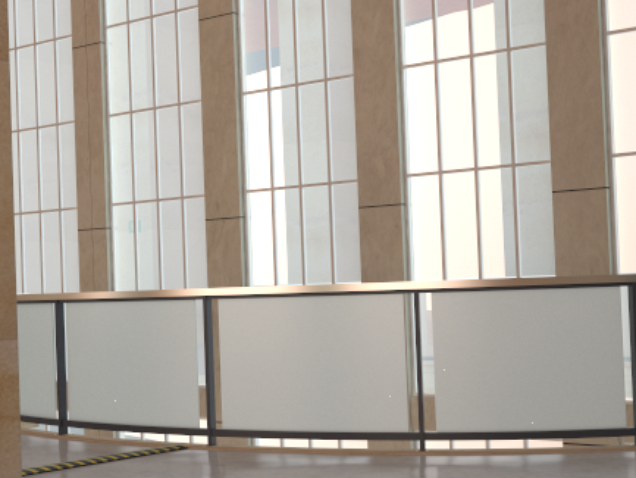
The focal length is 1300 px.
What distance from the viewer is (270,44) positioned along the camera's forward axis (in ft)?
71.9

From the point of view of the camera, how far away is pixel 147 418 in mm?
14846

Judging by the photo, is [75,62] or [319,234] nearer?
[319,234]

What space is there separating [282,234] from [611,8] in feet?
21.4

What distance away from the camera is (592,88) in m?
18.2

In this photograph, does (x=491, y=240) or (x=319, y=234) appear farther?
(x=319, y=234)

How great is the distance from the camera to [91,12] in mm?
24382

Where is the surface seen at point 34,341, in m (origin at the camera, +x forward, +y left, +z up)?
(16.27, 3.60, -1.31)

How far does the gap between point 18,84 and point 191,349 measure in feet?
42.8

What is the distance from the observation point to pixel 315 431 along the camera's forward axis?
1387 centimetres

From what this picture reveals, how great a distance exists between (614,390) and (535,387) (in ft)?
2.63

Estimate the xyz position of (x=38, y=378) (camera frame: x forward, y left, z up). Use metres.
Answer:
(16.20, 3.53, -1.77)

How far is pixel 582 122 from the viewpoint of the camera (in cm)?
1833

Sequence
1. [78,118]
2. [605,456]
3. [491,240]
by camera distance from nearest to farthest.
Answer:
1. [605,456]
2. [491,240]
3. [78,118]

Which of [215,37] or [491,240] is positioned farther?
[215,37]

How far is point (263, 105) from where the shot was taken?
22.0 m

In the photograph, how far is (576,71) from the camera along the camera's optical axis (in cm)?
1838

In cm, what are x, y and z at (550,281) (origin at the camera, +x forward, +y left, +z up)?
(1346, -234, -43)

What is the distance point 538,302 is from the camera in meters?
13.5

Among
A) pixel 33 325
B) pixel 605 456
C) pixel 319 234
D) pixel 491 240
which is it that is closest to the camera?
pixel 605 456

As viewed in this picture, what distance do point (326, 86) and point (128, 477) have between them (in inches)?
403

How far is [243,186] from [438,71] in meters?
4.18

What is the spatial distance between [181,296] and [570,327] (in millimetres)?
4233
